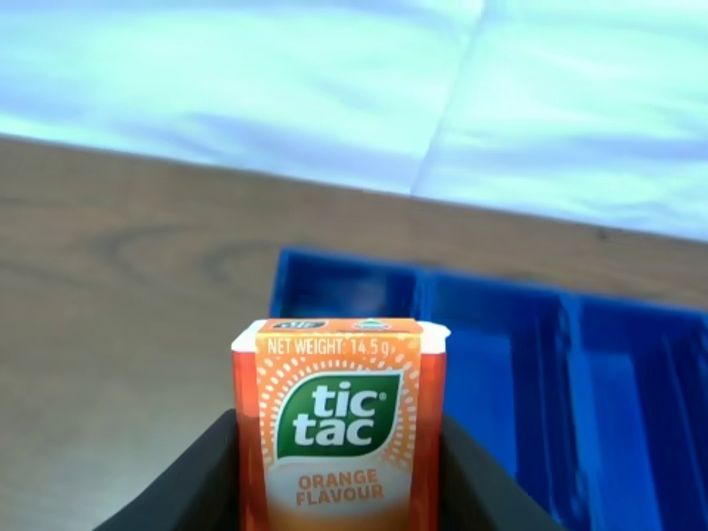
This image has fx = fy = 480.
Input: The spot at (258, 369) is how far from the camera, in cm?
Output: The spot at (258, 369) sits about 7.6 centimeters away.
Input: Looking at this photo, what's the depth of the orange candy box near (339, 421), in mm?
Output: Around 76 millimeters.
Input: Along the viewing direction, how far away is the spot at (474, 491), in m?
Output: Around 0.066 meters.
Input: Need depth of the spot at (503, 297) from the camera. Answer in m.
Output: 0.337 meters from the camera.
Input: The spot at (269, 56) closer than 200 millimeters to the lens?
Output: no
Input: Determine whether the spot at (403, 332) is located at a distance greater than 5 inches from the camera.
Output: no
